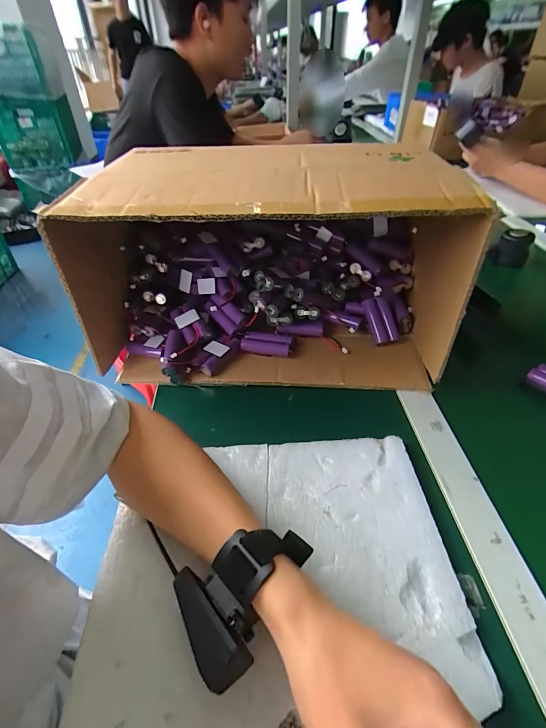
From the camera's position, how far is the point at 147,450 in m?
0.294

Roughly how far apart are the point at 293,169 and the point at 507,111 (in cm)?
140.7

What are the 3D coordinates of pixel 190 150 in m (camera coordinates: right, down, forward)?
(-0.113, -0.294, 0.493)

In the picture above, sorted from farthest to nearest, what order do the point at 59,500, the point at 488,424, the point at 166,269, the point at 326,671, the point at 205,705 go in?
the point at 166,269 > the point at 488,424 > the point at 59,500 > the point at 205,705 > the point at 326,671

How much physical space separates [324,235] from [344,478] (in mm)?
358

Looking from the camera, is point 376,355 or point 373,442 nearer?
point 373,442

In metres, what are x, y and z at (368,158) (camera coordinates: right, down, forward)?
(0.112, -0.242, 0.422)

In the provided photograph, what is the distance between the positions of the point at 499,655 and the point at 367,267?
433 millimetres

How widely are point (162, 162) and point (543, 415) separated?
582mm

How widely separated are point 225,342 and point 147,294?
0.130 metres

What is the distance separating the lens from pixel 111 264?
497 mm

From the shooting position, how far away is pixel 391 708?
170mm

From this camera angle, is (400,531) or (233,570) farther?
(400,531)

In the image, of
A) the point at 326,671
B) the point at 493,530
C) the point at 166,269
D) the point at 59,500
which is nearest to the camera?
the point at 326,671

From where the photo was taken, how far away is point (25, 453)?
0.240 m

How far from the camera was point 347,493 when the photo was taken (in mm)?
333

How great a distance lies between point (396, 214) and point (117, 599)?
0.384 m

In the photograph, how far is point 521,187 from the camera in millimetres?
994

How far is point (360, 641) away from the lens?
194 mm

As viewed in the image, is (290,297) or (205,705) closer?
(205,705)

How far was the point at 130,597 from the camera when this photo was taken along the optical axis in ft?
0.897

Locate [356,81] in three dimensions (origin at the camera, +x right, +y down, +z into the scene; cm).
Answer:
(51.5, -173.7, 220.7)

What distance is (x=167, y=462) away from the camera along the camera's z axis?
288mm
